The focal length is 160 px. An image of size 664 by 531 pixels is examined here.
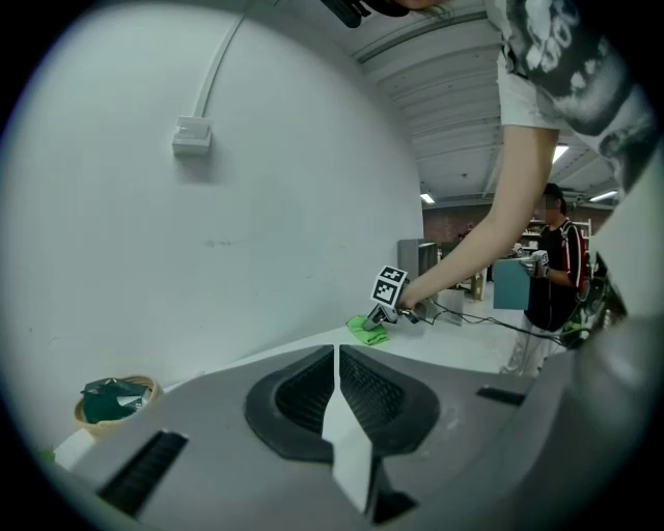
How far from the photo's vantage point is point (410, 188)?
1.30 m

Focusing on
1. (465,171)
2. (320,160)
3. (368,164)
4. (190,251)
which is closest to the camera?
(190,251)

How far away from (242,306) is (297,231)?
275 mm

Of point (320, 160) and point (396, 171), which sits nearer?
point (320, 160)

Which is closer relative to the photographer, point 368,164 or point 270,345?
point 270,345

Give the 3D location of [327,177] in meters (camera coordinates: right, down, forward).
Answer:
(-0.023, -0.347, 0.563)

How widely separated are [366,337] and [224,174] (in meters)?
0.60

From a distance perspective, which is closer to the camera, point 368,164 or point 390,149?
point 368,164

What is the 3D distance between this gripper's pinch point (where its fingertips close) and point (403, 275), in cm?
30.3

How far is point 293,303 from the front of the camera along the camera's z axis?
485 mm

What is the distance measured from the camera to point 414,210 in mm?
1370

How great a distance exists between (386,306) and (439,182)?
4.68m

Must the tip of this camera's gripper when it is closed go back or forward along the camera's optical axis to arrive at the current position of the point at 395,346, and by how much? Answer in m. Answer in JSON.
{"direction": "forward", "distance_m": 0.281}

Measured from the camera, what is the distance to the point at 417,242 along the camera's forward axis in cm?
96.7

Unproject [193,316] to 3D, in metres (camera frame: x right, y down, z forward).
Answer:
(-0.329, 0.120, 0.285)

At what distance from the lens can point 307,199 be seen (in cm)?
50.6

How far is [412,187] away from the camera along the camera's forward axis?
1350mm

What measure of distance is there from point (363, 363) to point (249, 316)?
0.40 meters

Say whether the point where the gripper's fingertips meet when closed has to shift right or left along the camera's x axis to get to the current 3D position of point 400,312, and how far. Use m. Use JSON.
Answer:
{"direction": "right", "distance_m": 0.166}

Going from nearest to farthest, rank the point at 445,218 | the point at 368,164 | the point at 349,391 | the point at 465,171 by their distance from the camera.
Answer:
the point at 349,391
the point at 368,164
the point at 465,171
the point at 445,218

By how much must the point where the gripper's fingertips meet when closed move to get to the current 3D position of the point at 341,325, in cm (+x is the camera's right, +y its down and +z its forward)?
(3.0, 20.6, 54.9)

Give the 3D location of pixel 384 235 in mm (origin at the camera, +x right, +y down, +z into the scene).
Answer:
(310, -183, 908)

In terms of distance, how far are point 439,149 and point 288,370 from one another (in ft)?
11.42

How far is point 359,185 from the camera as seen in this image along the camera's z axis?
71.2 centimetres

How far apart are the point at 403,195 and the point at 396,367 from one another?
4.431 ft

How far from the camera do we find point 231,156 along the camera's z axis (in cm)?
32.0

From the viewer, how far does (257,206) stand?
0.39 metres
